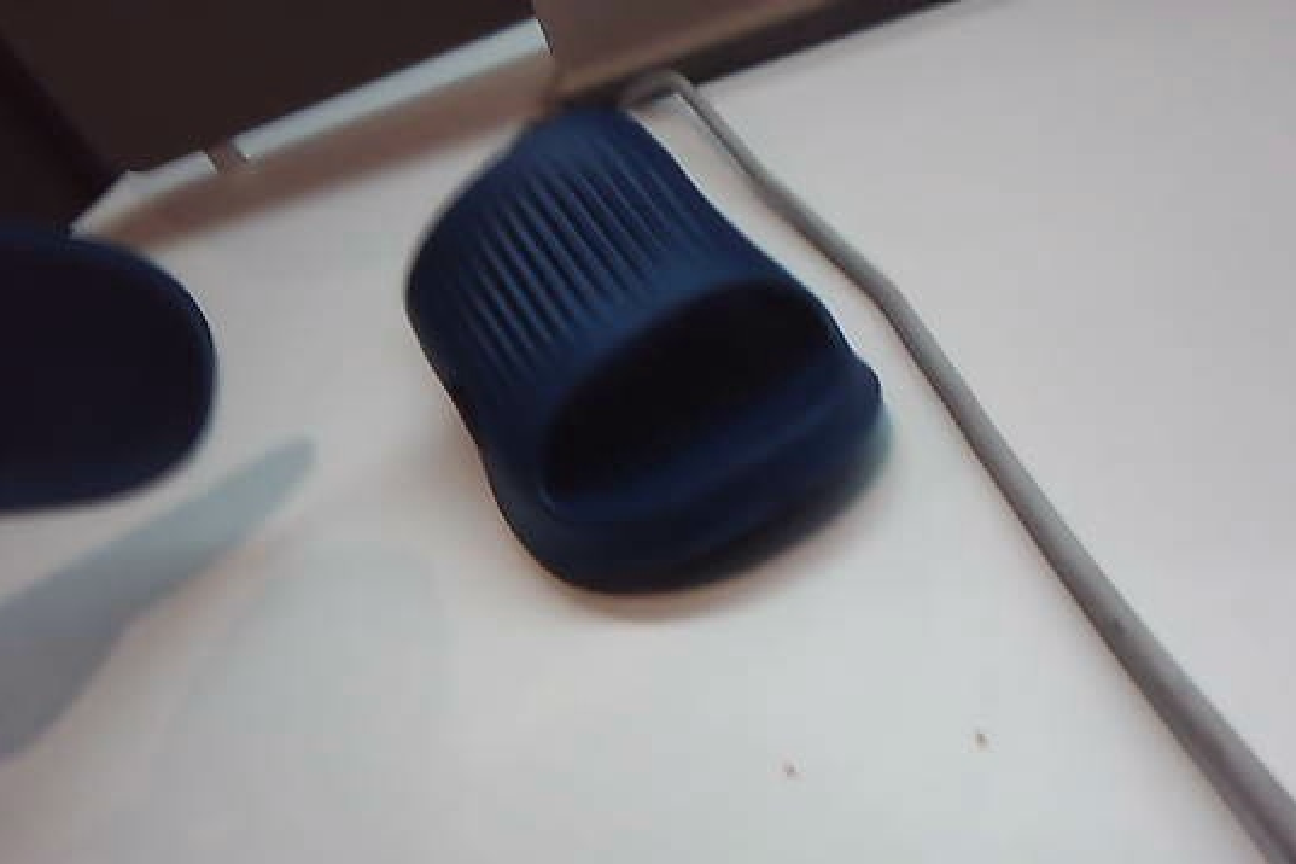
How wide do my fingers need to spread to hold the dark navy foam slipper at (x=655, y=387)?

0.101 metres

Compute the depth of the dark navy foam slipper at (x=655, y=387) in camera coordinates.

0.326 metres

